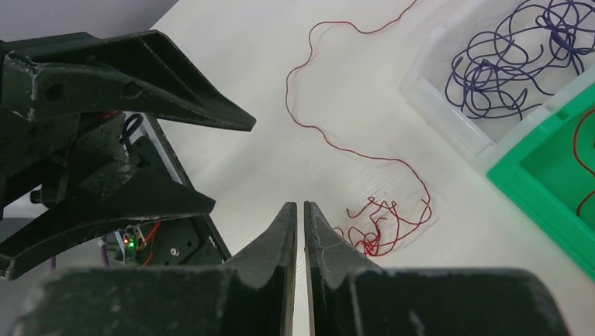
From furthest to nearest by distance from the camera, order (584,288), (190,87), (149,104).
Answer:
(584,288) → (190,87) → (149,104)

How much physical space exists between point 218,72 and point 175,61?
0.29 m

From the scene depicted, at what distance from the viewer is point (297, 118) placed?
415 millimetres

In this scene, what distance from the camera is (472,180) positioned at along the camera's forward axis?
0.33 m

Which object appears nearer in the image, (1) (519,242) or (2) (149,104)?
(2) (149,104)

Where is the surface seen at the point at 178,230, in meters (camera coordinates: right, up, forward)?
(-0.151, -0.079, 0.425)

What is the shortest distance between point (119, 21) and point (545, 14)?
60.7cm

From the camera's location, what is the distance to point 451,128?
31.2cm

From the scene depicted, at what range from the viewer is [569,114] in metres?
0.24

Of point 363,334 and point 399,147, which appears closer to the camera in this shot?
point 363,334

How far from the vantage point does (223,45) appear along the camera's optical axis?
1.612 ft

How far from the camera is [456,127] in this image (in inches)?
12.13

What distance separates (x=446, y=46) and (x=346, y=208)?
19.0 centimetres

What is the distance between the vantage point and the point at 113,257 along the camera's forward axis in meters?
0.46

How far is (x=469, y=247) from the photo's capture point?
31.1cm

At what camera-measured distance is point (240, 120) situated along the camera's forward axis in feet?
0.66

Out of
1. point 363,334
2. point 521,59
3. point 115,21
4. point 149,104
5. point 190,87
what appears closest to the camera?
point 363,334

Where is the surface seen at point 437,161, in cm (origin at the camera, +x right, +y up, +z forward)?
(14.4, 0.7, 34.1)

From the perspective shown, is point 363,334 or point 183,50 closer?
point 363,334

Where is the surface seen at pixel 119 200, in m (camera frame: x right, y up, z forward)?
(-0.111, -0.021, 0.210)

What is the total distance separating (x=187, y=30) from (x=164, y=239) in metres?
0.32

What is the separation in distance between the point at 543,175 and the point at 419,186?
10.9 cm

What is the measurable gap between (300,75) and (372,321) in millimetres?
420
